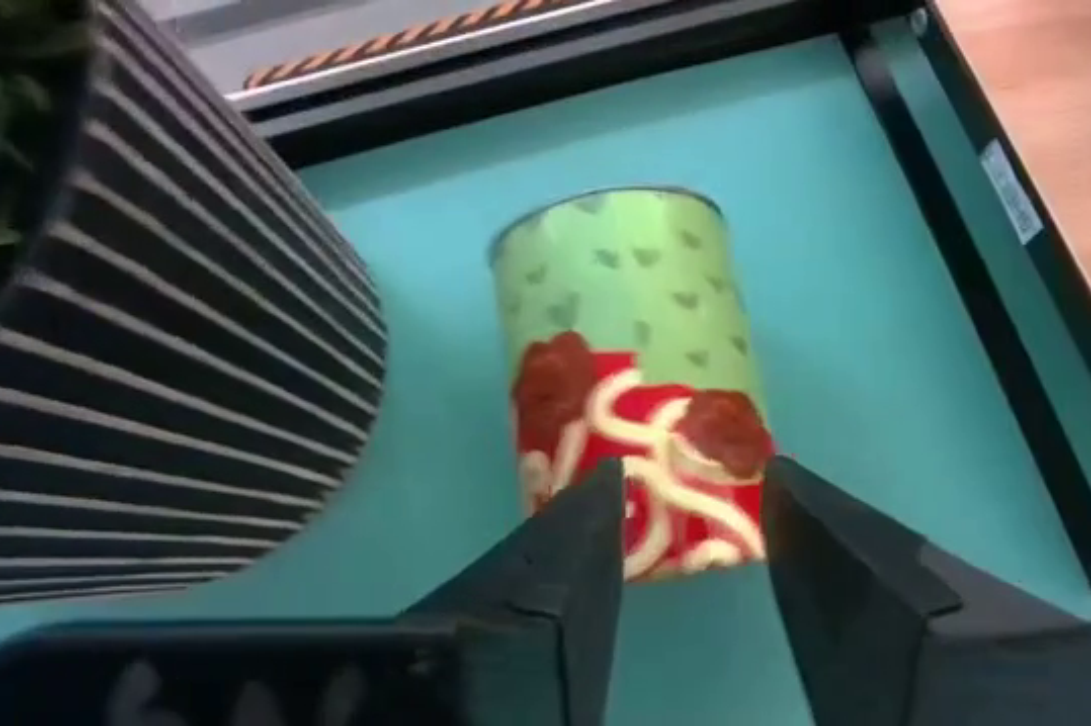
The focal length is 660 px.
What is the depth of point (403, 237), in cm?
20.8
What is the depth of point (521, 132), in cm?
21.8
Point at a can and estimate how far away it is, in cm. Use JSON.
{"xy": [622, 310], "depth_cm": 12.8}
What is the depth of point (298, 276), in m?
0.145
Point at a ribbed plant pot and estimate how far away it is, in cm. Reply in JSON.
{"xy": [187, 334], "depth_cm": 11.1}
